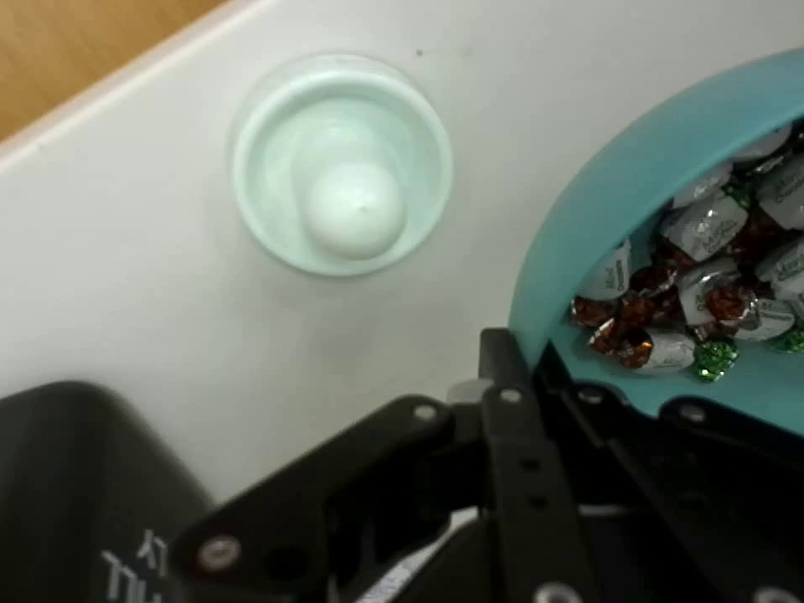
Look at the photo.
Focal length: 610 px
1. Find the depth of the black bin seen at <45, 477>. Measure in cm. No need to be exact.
Around 27 cm.
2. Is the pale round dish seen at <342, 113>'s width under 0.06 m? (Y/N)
N
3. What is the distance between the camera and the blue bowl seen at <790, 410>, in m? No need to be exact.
It's about 0.24 m away.
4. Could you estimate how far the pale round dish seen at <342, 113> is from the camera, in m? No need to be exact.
About 0.27 m from the camera.
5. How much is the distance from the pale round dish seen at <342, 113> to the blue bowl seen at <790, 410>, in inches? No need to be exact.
They're about 9 in apart.
